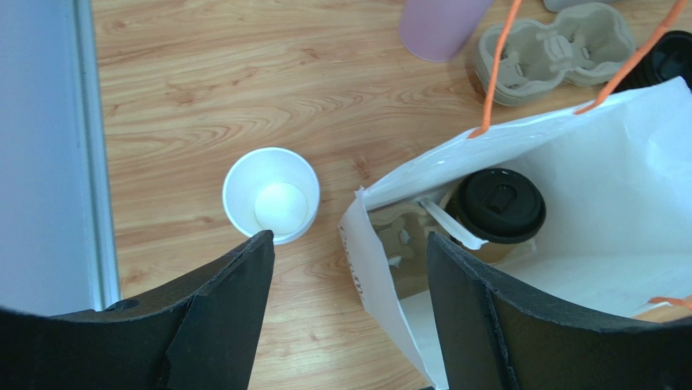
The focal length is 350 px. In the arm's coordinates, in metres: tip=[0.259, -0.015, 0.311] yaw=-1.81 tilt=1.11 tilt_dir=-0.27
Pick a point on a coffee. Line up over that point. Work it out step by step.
Coffee: pixel (497, 205)
Where the gripper would land: (336, 267)
Error right in the image ≈ 0.158 m
Error up in the image ≈ 0.059 m
Image right, in the arm's axes = (cos(yaw), sin(yaw)) = (cos(-1.81), sin(-1.81)) = (-0.237, -0.972)
Image up, in the arm's axes = (-sin(yaw), cos(yaw)) = (0.972, -0.237)
Move = error right × image right + error up × image up = 0.158 × (-0.237, -0.972) + 0.059 × (0.972, -0.237) = (0.020, -0.168) m
Target = tip + move = (0.259, -0.015) + (0.020, -0.168) = (0.279, -0.183) m
Length of the move = √(0.020² + (-0.168)²) = 0.169 m
Lined up before moving (within 0.02 m)? 0.169 ≥ 0.02, so no
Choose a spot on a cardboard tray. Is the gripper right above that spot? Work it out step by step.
Cardboard tray: pixel (404, 232)
Where the gripper would land: (336, 267)
Error right in the image ≈ 0.083 m
Error up in the image ≈ 0.044 m
Image right, in the arm's axes = (cos(yaw), sin(yaw)) = (cos(-1.81), sin(-1.81)) = (-0.237, -0.972)
Image up, in the arm's axes = (-sin(yaw), cos(yaw)) = (0.972, -0.237)
Move = error right × image right + error up × image up = 0.083 × (-0.237, -0.972) + 0.044 × (0.972, -0.237) = (0.023, -0.091) m
Target = tip + move = (0.259, -0.015) + (0.023, -0.091) = (0.282, -0.106) m
Length of the move = √(0.023² + (-0.091)²) = 0.094 m
Lined up (within 0.02 m)? 0.094 ≥ 0.02, so no
